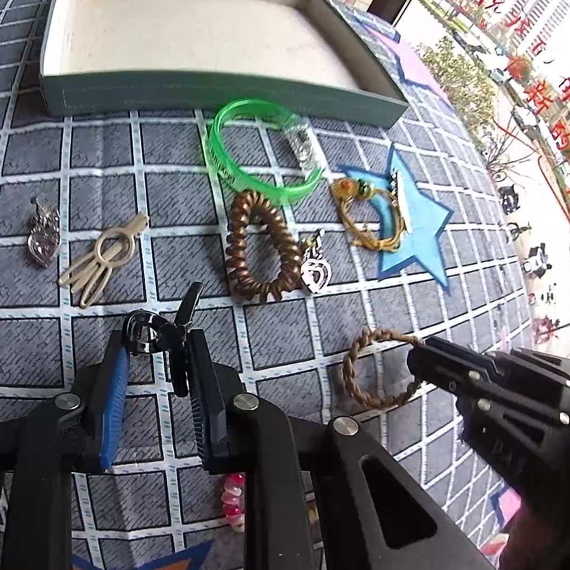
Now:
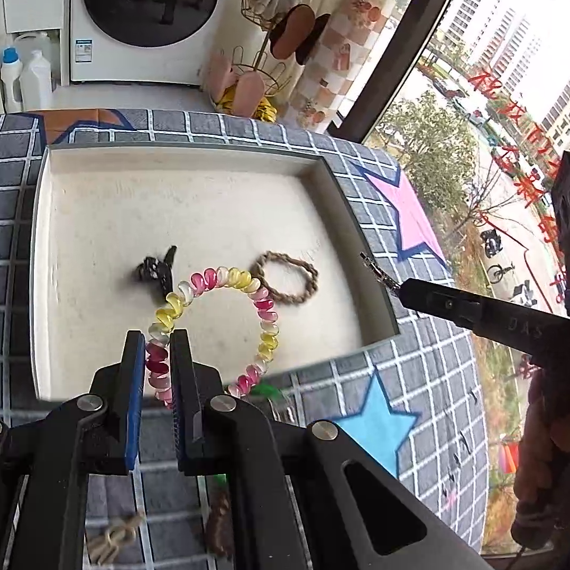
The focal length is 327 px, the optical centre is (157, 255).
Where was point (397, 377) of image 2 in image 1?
[419, 164]
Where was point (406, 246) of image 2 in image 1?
[408, 78]
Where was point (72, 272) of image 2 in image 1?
[86, 36]
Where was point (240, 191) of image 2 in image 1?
[239, 4]
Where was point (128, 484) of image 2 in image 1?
[130, 187]
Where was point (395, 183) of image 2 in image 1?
[395, 40]
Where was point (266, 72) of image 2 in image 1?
out of view
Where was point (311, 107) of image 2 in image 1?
hidden
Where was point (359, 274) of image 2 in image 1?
[360, 68]
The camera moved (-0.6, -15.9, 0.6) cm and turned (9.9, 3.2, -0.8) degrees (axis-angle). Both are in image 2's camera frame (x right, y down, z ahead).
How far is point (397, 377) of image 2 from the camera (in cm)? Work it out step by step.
Match in image 1: (419, 164)
Lens distortion: too large to triangulate
Depth ≈ 23.8 cm
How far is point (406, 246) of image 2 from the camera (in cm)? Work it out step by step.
Match in image 1: (408, 78)
Lens distortion: too large to triangulate
Depth ≈ 32.5 cm
